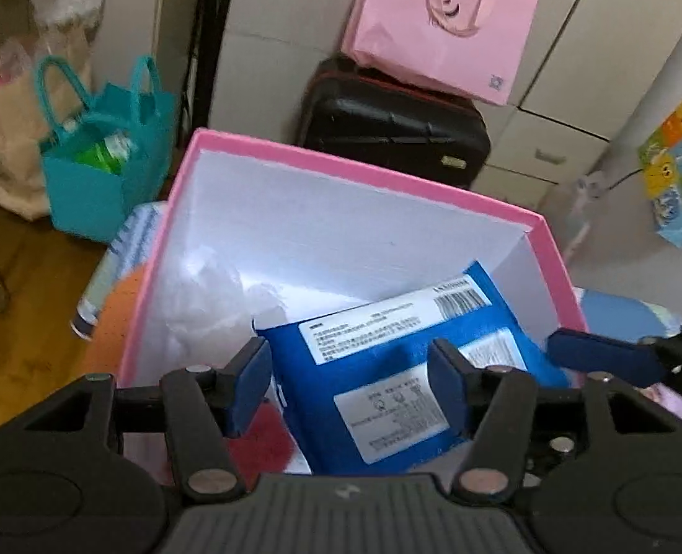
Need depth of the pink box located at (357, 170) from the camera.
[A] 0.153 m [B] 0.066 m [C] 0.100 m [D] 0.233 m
D
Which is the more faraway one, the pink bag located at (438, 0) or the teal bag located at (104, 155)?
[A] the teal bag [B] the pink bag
A
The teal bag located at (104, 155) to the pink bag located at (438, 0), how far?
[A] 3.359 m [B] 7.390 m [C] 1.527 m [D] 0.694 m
D
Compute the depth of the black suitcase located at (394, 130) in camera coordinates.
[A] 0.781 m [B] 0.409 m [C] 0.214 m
A
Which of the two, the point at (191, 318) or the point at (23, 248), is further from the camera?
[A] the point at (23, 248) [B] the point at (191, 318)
A
